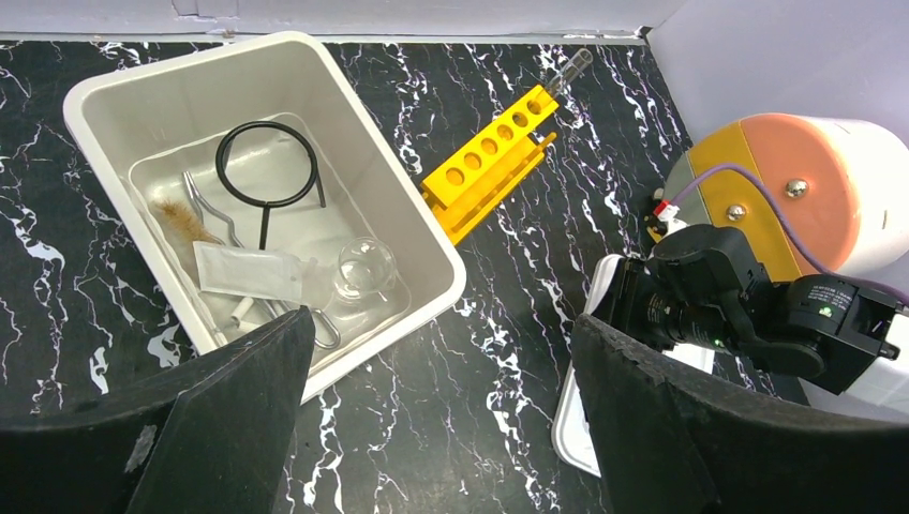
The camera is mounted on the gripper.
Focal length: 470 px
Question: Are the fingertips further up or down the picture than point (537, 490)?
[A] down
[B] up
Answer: B

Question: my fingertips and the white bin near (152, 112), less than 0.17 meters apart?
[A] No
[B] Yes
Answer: A

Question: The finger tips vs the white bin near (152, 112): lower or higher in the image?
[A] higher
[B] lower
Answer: B

